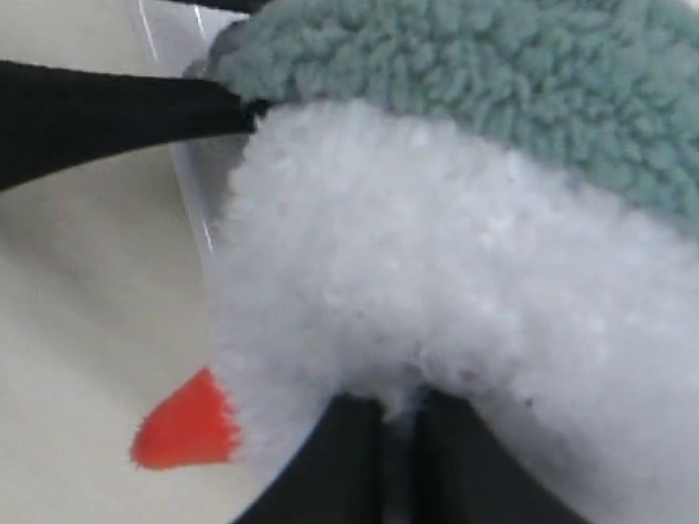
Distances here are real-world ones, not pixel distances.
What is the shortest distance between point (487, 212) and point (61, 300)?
22.0cm

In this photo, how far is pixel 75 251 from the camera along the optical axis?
0.932 feet

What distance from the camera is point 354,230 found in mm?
111

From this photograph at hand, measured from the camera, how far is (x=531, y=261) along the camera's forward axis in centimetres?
10.5

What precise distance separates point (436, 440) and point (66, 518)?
0.241m

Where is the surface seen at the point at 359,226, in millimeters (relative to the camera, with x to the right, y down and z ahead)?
(1, -5, 111)

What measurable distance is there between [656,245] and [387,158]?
3.8cm

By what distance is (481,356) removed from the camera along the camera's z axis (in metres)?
0.108

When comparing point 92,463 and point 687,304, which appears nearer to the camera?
point 687,304

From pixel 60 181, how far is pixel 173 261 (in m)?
0.050

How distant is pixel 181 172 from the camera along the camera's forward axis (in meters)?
0.278

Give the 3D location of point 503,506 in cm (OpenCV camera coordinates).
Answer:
(1.6, 2.5, 7.8)

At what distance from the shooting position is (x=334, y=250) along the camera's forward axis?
0.369 ft

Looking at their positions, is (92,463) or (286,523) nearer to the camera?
(286,523)

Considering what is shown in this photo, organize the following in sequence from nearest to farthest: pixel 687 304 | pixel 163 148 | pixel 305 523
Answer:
pixel 305 523, pixel 687 304, pixel 163 148

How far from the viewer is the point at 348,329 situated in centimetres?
11.3

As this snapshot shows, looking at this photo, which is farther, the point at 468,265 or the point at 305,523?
the point at 468,265

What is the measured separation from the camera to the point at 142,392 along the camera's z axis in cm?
28.6

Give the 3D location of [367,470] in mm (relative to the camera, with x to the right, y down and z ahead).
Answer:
(2, 24, 89)

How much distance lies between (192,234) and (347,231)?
178mm

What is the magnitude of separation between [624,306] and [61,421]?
0.240 meters

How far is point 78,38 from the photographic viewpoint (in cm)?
27.9

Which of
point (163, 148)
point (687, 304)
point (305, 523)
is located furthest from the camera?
point (163, 148)
